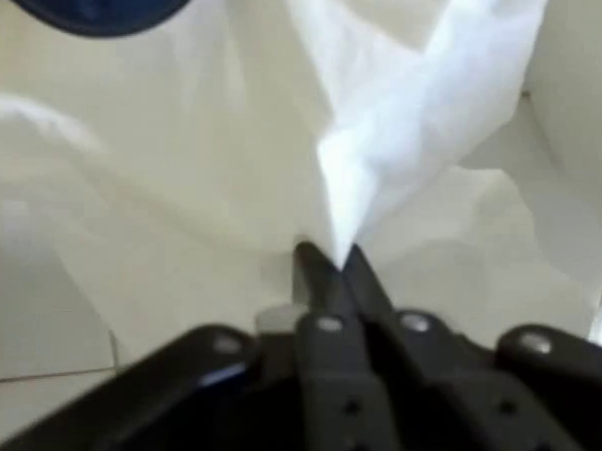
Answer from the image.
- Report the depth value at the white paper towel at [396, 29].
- Maybe 150 millimeters.
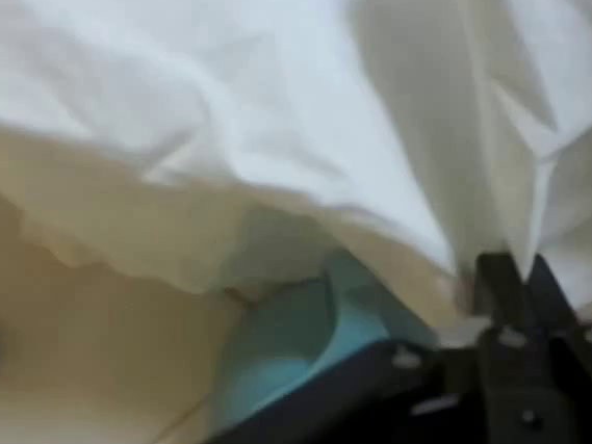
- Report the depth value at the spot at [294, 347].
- Maybe 206 millimeters.
